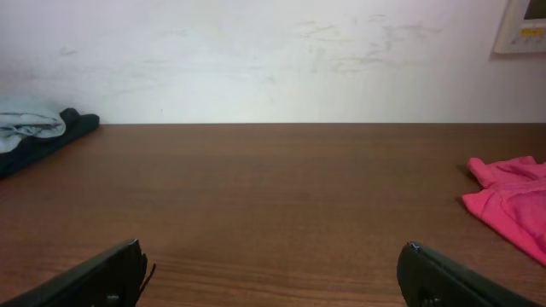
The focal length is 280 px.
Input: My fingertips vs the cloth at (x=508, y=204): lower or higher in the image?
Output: lower
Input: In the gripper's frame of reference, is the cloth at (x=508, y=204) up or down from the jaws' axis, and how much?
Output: down by 12.4 cm
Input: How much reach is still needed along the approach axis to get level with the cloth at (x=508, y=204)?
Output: about 20.7 cm
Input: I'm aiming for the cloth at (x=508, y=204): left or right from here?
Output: right
